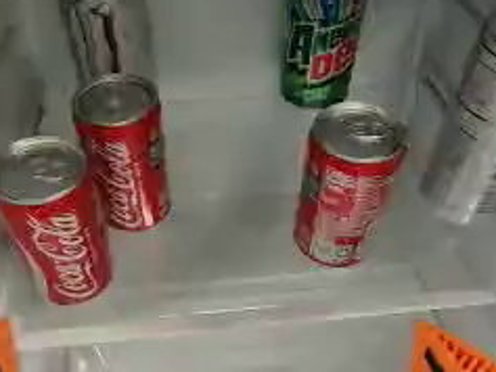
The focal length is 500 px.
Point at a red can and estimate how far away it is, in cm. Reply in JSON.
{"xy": [47, 199], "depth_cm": 26.6}
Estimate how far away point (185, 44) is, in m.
0.464
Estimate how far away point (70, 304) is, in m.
0.335
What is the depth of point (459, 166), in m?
0.346
